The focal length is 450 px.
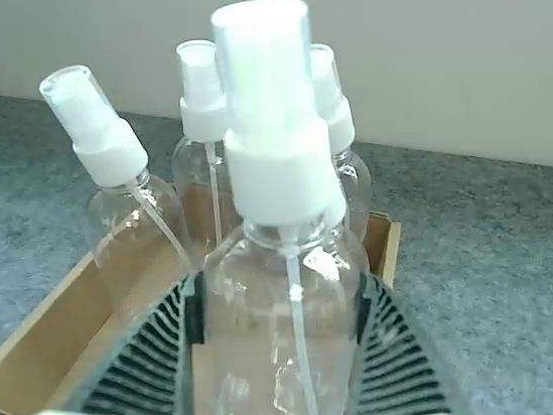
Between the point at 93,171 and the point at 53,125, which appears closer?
the point at 93,171

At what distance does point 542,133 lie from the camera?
0.361 meters

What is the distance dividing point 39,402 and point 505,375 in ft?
0.727

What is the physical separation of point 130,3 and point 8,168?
6.98 inches

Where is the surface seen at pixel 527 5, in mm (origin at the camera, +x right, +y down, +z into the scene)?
(177, -142, 312)

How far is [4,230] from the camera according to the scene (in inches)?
12.83

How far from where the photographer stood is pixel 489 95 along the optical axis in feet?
1.171

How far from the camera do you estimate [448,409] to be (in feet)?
0.260

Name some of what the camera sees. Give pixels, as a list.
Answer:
- clear bottle (278, 331)

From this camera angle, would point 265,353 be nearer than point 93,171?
Yes

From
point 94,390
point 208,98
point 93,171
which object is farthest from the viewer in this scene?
point 208,98

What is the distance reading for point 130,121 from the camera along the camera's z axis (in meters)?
0.454

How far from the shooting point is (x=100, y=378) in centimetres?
8.6

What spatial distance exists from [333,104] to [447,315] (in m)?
0.147

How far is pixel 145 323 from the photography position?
0.338ft

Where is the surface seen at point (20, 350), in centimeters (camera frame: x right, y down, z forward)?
(-10.9, 6.1, 20.0)

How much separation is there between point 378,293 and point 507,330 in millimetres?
168

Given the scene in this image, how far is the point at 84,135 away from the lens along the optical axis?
6.37 inches
